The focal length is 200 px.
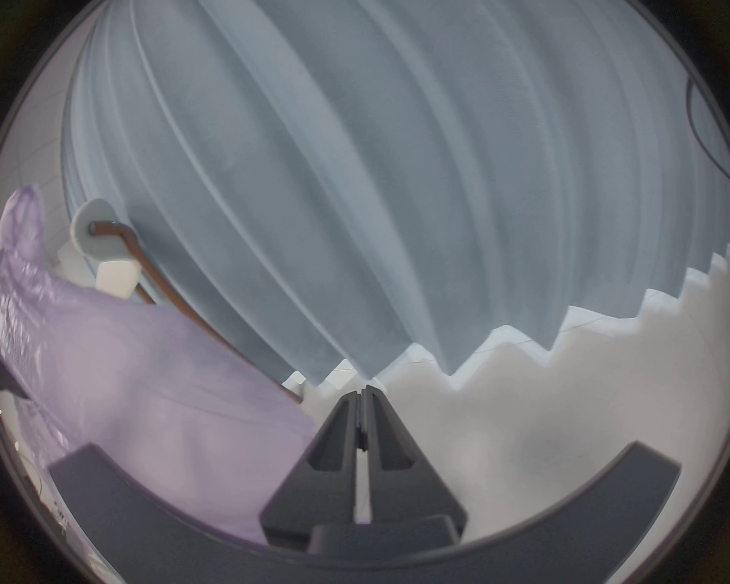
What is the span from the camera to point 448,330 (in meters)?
0.309

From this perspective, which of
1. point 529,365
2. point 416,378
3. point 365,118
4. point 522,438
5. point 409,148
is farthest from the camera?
point 416,378

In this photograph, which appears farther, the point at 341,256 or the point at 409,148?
the point at 341,256

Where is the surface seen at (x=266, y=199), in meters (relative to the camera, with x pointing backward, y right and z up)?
(-0.266, -0.151, 0.144)

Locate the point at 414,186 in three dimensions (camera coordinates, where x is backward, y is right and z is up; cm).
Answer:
(-21.1, 6.0, 12.6)

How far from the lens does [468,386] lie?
35.5cm

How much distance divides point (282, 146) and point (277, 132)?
0.97 inches

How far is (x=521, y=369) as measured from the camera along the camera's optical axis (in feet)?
1.034

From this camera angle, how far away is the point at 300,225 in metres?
0.299

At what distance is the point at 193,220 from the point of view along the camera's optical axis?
303mm

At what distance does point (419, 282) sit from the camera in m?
0.252

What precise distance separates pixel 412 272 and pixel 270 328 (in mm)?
363

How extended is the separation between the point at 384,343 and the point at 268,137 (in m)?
0.444

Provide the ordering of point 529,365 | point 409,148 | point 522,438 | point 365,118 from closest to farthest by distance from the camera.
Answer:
point 365,118
point 409,148
point 522,438
point 529,365

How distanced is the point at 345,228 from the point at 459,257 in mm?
192

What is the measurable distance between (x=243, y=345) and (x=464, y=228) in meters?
0.635

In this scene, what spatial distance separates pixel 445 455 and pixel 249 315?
494mm

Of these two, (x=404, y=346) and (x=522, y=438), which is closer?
(x=522, y=438)

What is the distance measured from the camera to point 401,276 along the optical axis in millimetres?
263

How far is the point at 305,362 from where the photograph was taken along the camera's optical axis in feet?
1.649

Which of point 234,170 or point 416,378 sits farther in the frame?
point 416,378

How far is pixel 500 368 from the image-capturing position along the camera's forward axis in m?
0.344

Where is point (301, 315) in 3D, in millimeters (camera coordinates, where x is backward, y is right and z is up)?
(-459, -151, -51)
